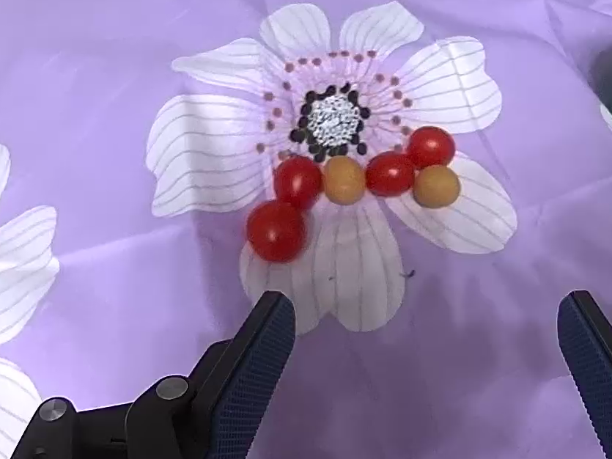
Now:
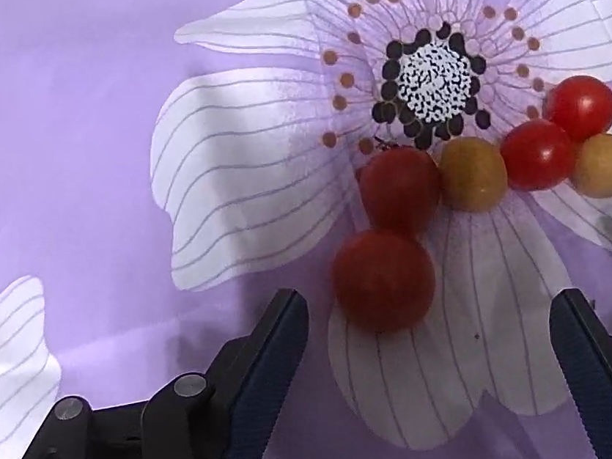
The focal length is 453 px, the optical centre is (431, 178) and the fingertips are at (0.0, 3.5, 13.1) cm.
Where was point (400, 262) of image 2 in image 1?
[289, 224]
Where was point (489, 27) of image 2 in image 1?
[377, 88]
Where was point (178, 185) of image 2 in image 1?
[164, 158]
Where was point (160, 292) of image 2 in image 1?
[143, 218]
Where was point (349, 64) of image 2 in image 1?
[280, 102]
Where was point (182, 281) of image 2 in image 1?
[158, 212]
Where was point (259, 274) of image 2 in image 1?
[206, 212]
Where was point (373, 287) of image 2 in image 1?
[270, 236]
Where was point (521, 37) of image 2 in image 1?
[399, 97]
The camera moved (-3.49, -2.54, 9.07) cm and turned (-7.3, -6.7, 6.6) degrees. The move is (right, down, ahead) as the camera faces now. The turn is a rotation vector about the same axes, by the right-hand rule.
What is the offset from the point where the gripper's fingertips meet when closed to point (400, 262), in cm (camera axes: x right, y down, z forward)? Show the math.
Same point in image 1: (289, 224)
Lens distortion: small
Corrected for the turn = (289, 224) rotated by (7.3, 6.7, -6.6) degrees = (349, 178)
Disparity in y = 178 − 262 = -84 px
Pixels from centre = 178 − 178 = 0 px
Depth = (focal length × move down − pixels from centre × move ahead) / disparity = (453 × (-2.54) − 0 × 9.07) / (-84) = (-1150.62 − 0) / (-84) = -1150.62 / (-84) = 13.7 cm
Right of the camera = (x − centre x) × depth / focal length = (400 − 431) × 13.7 / 453 = -0.9 cm
Down from the camera = (y − centre y) × depth / focal length = (262 − 178) × 13.7 / 453 = 2.5 cm
Offset = (right, down, depth) − fingertips = (-0.9, 2.5, 13.7) − (0.0, 3.5, 13.1) = (-0.9, -1.0, 0.6) cm
Between the fingers? maybe
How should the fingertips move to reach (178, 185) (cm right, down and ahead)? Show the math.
Same point in image 1: (164, 158)
Lens distortion: noticeable, but triangulation still works here
Corrected for the turn = (164, 158) rotated by (7.3, 6.7, -6.6) degrees = (225, 129)
Disparity in y = 129 − 185 = -56 px
Pixels from centre = 129 − 178 = -49 px
Depth = (focal length × move down − pixels from centre × move ahead) / disparity = (453 × (-2.54) − (-49) × 9.07) / (-56) = (-1150.62 − (-444.43)) / (-56) = -706.19 / (-56) = 12.6 cm
Right of the camera ≈ -7.9 cm
Down from the camera ≈ 0.2 cm
Offset = (right, down, depth) − fingertips = (-7.9, 0.2, 12.6) − (0.0, 3.5, 13.1) = (-7.9, -3.3, -0.5) cm
Between the fingers? no
